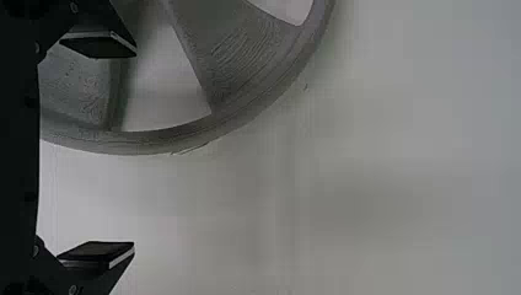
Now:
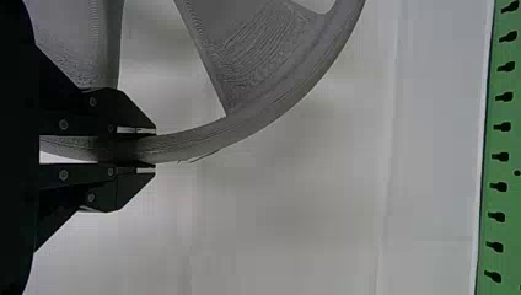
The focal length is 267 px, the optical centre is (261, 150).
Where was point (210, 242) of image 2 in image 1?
[309, 273]
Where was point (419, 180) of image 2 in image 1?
out of view
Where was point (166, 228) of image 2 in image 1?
[245, 256]
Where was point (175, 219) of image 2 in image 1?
[255, 243]
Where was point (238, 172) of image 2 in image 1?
[339, 166]
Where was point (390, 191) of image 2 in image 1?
out of view
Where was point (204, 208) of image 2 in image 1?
[295, 223]
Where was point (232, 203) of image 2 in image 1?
[335, 212]
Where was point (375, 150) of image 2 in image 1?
out of view
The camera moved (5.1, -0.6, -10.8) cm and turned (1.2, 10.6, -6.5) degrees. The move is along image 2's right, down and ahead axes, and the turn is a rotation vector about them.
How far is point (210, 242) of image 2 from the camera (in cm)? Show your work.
Match in image 1: (309, 273)
Lens distortion: small
Corrected for the turn = (309, 273) rotated by (-1.2, -10.6, 6.5) degrees = (245, 280)
Disparity in y = 280 - 242 = 38 px
Pixels from centre = 280 - 150 = 130 px
Depth = (focal length × move down - pixels from centre × move ahead) / disparity = (267 × (-0.6) - 130 × (-10.8)) / 38 = (-160.2 - (-1404)) / 38 = 1243.8 / 38 = 32.7 cm
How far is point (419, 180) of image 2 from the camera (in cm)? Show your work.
Match in image 1: out of view, so can't triangulate
Depth by eye ≈ 42.3 cm
